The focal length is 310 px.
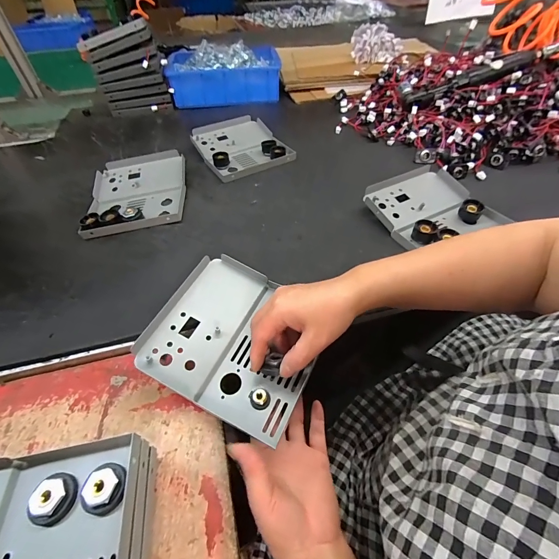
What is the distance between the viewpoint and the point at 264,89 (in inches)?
32.00

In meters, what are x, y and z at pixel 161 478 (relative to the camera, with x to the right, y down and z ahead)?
(-0.103, 0.175, 0.278)

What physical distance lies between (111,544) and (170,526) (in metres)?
0.057

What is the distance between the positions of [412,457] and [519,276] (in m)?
0.183

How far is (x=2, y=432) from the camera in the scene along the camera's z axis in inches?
12.14

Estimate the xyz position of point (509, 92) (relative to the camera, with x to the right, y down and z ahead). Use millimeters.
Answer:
(449, -367, 598)

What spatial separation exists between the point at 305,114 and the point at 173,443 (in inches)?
30.63

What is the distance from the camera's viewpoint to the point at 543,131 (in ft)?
1.884

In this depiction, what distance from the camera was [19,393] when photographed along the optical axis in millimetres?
333

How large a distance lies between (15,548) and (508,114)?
88.3cm

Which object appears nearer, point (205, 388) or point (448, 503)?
point (448, 503)

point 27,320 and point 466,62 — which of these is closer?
point 27,320

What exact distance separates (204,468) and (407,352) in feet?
1.109

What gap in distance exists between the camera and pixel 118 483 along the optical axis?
0.737 feet

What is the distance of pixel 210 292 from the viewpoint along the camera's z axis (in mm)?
367

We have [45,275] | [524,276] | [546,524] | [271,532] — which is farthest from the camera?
[45,275]

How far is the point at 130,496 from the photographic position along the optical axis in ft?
0.738

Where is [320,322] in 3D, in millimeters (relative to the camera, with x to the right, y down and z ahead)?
(36, 37, 272)

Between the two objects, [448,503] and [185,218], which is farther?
[185,218]

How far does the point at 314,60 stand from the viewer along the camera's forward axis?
0.994m

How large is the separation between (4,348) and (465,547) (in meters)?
0.453

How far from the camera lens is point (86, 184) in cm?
59.8

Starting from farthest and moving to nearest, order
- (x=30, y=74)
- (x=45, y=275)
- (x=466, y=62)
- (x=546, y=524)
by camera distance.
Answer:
(x=30, y=74) > (x=466, y=62) > (x=45, y=275) > (x=546, y=524)
